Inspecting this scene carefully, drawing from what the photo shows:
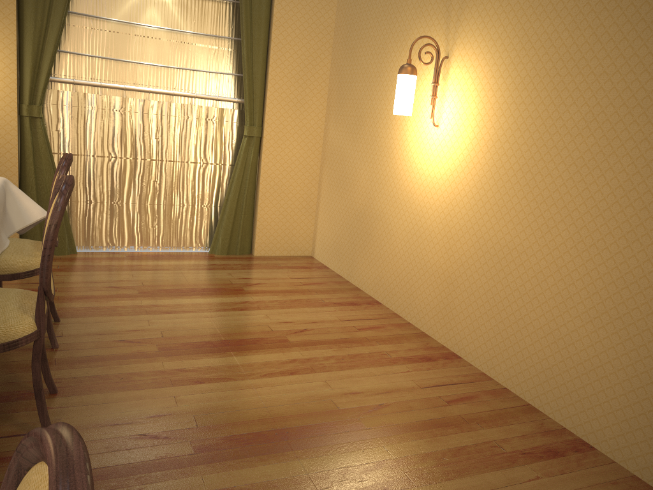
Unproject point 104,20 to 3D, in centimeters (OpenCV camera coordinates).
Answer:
(-171, -172, 435)

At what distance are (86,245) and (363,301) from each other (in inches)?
91.9

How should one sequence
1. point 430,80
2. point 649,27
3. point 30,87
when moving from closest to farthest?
point 649,27 < point 430,80 < point 30,87

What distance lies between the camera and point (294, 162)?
5001mm

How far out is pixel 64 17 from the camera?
4.08 m

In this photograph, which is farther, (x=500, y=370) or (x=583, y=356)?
(x=500, y=370)

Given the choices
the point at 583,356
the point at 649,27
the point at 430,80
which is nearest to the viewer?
the point at 649,27

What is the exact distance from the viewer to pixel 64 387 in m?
2.46

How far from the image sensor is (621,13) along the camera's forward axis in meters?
2.33

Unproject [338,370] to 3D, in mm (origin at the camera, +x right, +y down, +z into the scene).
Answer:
(61, 647, 2921)

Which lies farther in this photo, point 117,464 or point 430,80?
point 430,80

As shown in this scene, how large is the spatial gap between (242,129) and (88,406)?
311 cm

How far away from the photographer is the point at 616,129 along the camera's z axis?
2.35 metres

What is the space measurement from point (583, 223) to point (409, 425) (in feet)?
3.85

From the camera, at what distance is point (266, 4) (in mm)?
4599

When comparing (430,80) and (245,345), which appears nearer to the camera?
(245,345)

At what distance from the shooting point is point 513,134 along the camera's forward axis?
2897 mm

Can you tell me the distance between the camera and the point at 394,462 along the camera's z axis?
7.11ft

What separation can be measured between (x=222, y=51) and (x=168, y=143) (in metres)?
0.90

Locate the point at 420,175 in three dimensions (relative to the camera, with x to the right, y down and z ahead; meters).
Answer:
(0.61, -0.45, 3.65)

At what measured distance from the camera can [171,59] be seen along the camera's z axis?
15.1 ft

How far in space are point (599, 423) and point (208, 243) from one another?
352 cm

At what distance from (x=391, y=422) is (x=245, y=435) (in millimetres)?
643
